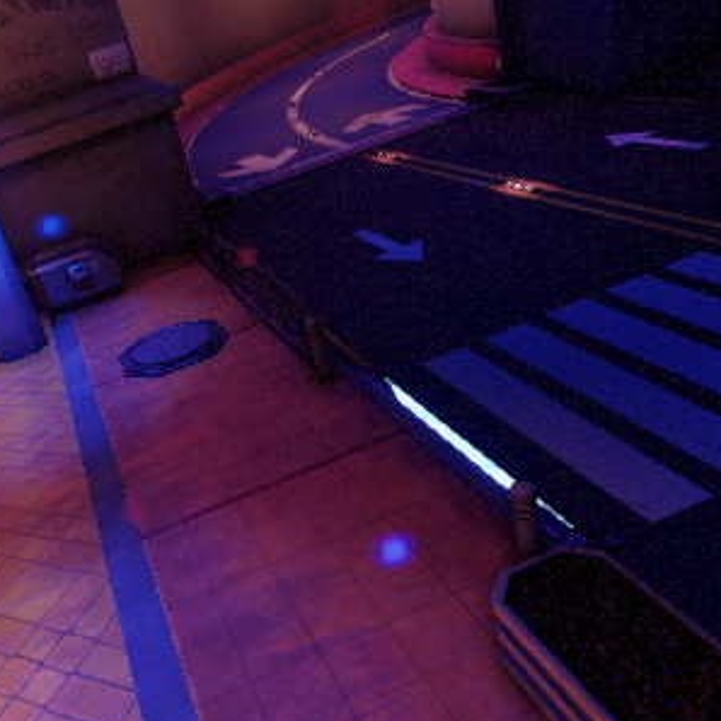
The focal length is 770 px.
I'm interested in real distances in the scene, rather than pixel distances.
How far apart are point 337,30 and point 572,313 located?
171ft

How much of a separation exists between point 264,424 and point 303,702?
4883 millimetres

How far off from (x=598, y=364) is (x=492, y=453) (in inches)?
92.6

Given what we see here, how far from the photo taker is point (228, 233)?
20855mm

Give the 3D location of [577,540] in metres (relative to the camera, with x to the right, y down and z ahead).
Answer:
(1.99, 1.75, 8.10)

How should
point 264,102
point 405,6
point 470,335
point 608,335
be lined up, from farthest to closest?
point 405,6 → point 264,102 → point 470,335 → point 608,335

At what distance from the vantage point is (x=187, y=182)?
19.3m

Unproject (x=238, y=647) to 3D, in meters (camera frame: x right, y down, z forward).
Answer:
(-1.23, 2.82, 7.50)

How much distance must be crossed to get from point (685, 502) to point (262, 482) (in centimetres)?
462

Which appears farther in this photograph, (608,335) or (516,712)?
(608,335)

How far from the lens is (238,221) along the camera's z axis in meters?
21.7

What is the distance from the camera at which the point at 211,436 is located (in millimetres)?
11141

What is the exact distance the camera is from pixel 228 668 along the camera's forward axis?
7279 millimetres

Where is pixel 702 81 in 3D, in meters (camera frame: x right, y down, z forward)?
(8.46, -7.19, 22.33)

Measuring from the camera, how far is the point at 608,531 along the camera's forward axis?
8473 mm

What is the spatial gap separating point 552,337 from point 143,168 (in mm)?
11285

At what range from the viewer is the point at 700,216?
1505cm

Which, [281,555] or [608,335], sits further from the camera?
[608,335]

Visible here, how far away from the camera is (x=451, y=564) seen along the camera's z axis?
809 cm

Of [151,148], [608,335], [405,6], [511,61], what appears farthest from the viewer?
[405,6]

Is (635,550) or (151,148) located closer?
(635,550)

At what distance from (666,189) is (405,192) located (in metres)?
6.17

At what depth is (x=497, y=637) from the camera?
7.21 m
